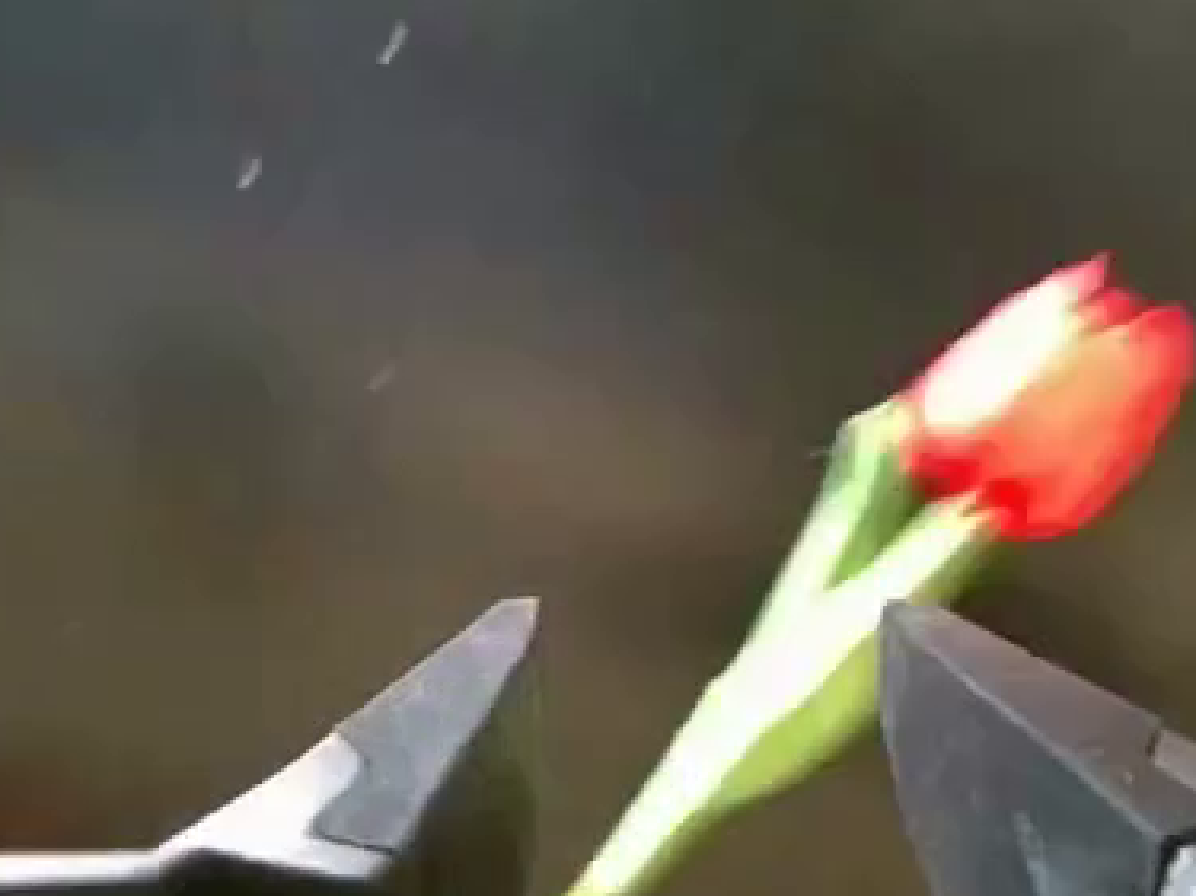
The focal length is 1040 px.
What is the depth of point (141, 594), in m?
0.25
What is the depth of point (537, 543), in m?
0.23
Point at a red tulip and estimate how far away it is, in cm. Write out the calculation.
Pixel: (1041, 406)
Endpoints: (979, 327), (1130, 478)
Span in pixels = sqrt((1130 - 979)^2 + (478 - 327)^2) = 214 px
Real span: about 4.0 cm
Depth = focal length * real span / span in pixels = 1040 * 4.0 / 214 = 19.4 cm
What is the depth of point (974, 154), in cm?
21.7
